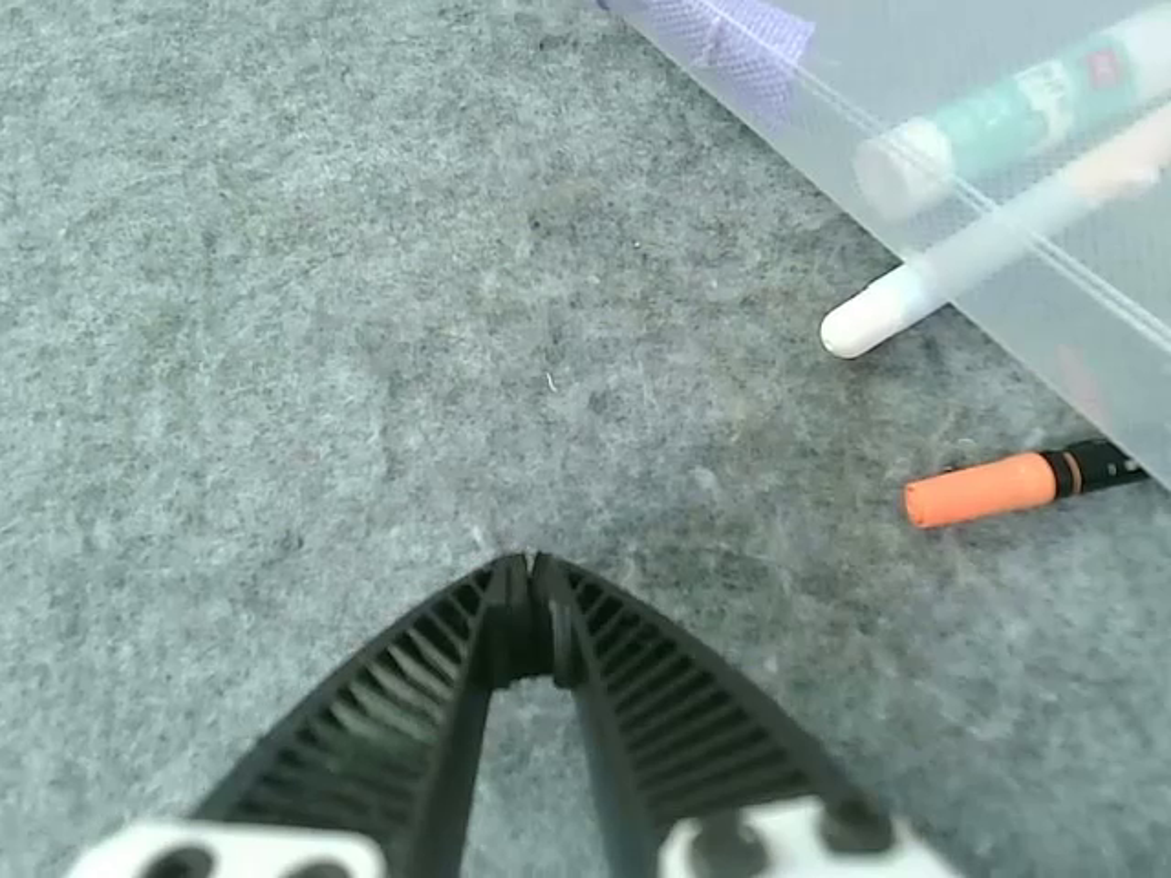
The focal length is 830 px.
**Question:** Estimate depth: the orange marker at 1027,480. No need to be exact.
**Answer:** ~16 centimetres.

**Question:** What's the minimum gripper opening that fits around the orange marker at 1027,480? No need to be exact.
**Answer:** ~1 centimetre.

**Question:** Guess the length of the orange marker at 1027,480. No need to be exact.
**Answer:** ~5 centimetres.

